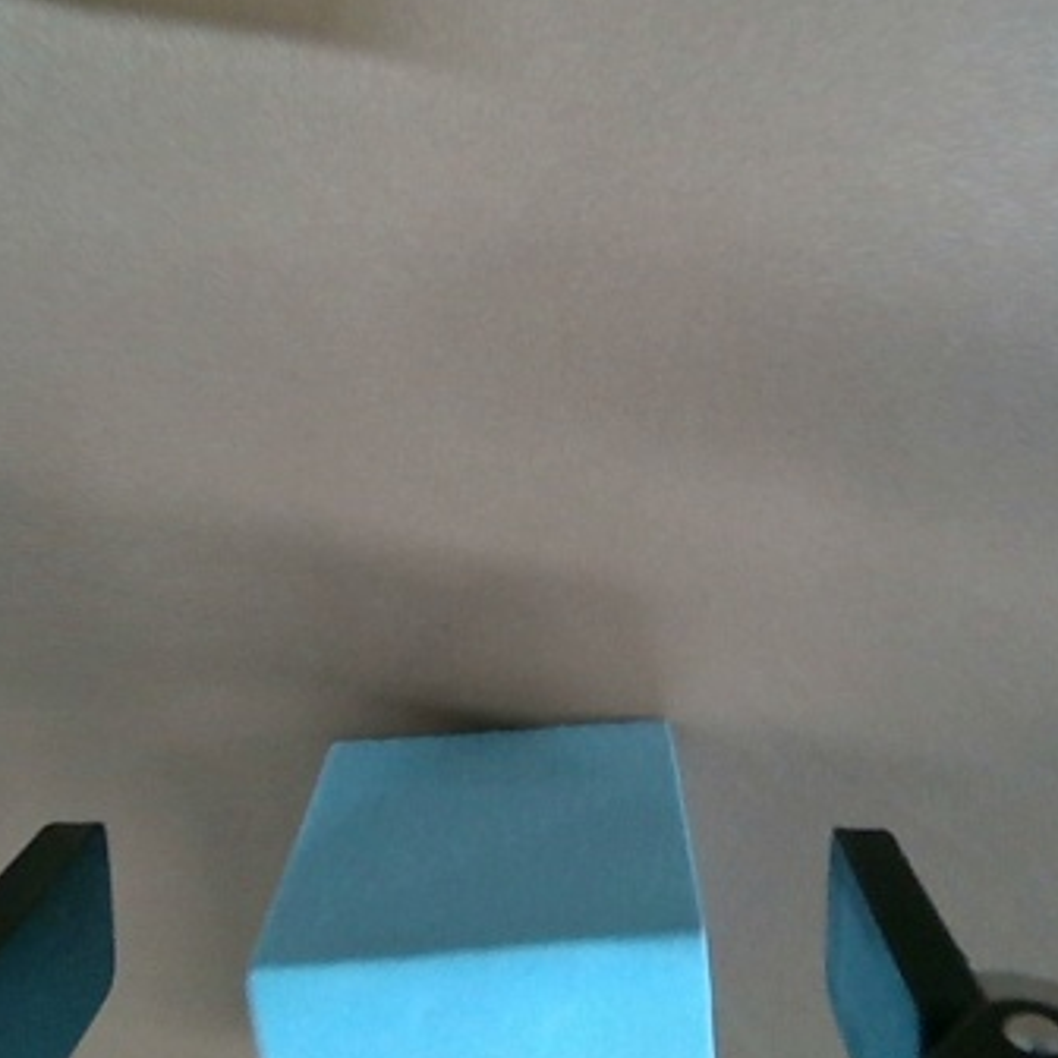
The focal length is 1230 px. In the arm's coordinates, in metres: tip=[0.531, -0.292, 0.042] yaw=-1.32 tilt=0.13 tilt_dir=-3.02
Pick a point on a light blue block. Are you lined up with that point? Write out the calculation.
Light blue block: at (483, 958)
Spot straight below the gripper: (471, 875)
Offset right in the image ≈ 0.002 m
Offset up in the image ≈ -0.005 m
Image right, in the arm's axes = (cos(yaw), sin(yaw)) = (cos(-1.32), sin(-1.32)) = (0.248, -0.969)
Image up, in the arm's axes = (-sin(yaw), cos(yaw)) = (0.969, 0.248)
Move = offset right * image right + offset up * image up = 0.002 * (0.248, -0.969) + (-0.005) * (0.969, 0.248) = (-0.004, -0.003) m
Goal = tip + move = (0.531, -0.292) + (-0.004, -0.003) = (0.527, -0.295) m
Distance to move = sqrt((-0.004)^2 + (-0.003)^2) = 0.005 m
Lined up (within 0.02 m)? 0.005 < 0.02, so yes
